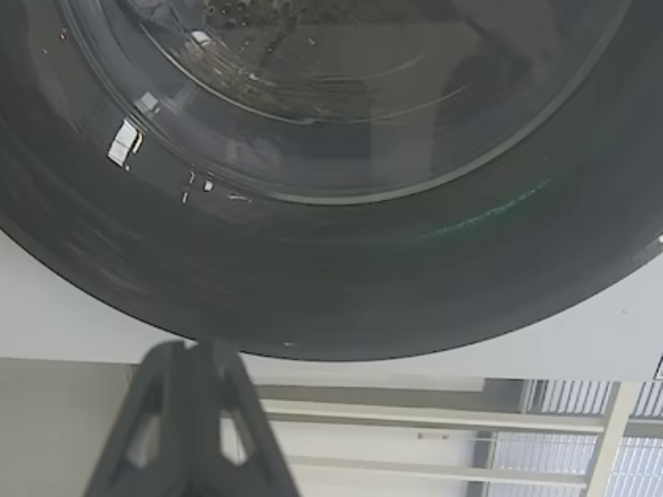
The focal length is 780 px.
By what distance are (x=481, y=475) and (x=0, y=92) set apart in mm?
1348

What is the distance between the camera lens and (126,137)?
0.416 metres

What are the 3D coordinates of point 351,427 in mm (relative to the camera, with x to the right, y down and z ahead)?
(37, 360, 1587)

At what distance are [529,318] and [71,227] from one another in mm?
252

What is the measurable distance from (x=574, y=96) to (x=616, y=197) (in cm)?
5.4

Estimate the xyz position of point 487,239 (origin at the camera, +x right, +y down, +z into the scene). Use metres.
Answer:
(0.080, -0.004, 0.424)

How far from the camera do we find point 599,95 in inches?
15.77

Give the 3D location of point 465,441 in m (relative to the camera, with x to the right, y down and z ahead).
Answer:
(0.255, 0.379, 1.580)

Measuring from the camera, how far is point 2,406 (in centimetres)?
101.6

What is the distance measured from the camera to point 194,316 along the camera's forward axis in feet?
1.445

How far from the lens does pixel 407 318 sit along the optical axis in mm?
436

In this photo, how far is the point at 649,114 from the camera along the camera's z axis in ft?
1.292

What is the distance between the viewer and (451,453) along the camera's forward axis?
1.596 meters

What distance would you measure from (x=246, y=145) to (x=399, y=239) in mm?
103

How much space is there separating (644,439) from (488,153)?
4.355 ft

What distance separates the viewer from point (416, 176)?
1.422 ft

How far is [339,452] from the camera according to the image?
1.622m
